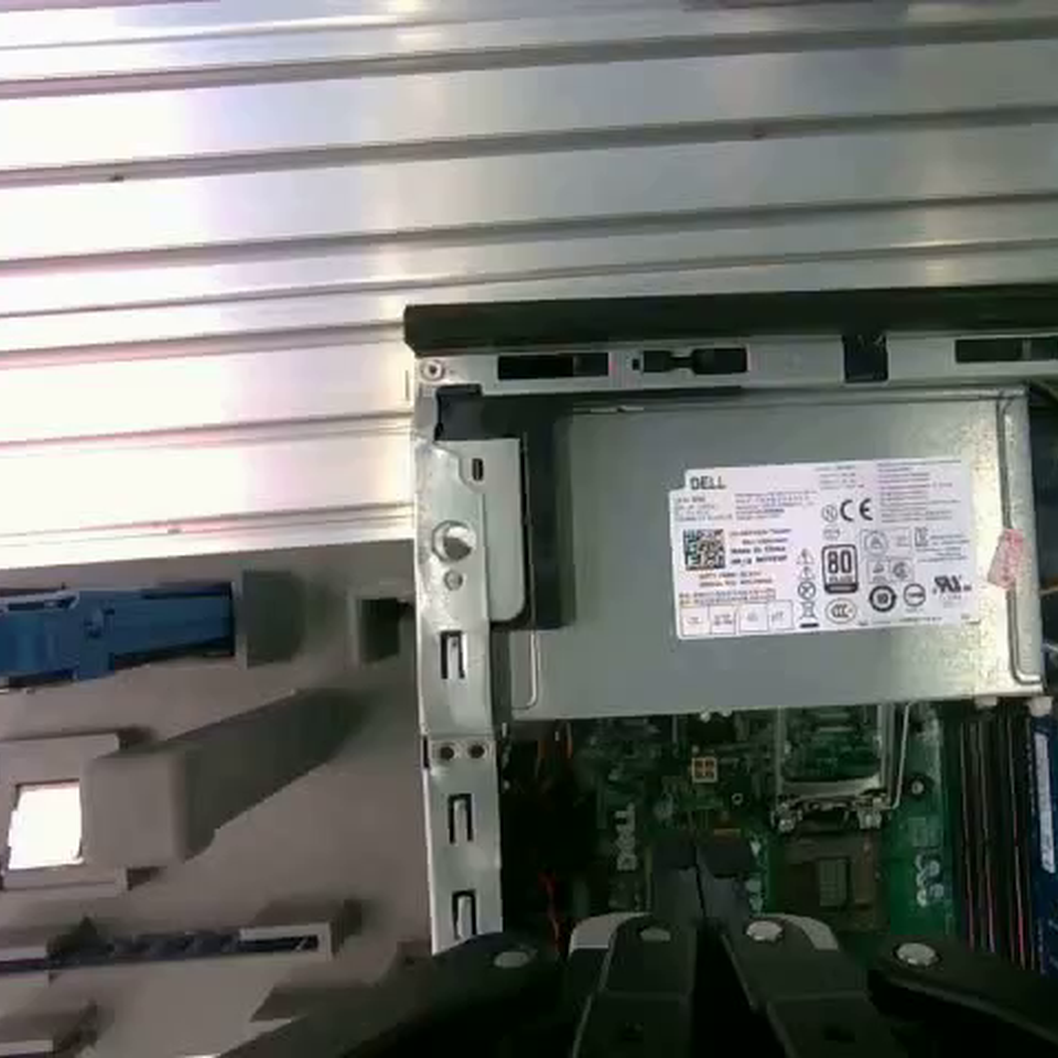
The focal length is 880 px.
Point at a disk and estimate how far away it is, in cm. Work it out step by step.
Position in the image: (98, 631)
Endpoints: (97, 591), (107, 674)
Size in the image = sqrt((107 - 97)**2 + (674 - 591)**2) = 84 px
Actual size ~ 2.4 cm
Distance = focal length * actual size / size in the image = 880 * 2.4 / 84 = 25.1 cm
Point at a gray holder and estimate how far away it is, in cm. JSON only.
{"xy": [206, 829], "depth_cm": 23.8}
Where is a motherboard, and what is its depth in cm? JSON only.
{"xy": [823, 805], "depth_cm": 35.2}
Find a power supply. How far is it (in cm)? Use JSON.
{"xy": [611, 585], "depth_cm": 21.9}
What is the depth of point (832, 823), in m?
0.356
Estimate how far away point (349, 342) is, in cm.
38.0
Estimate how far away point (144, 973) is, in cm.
35.9
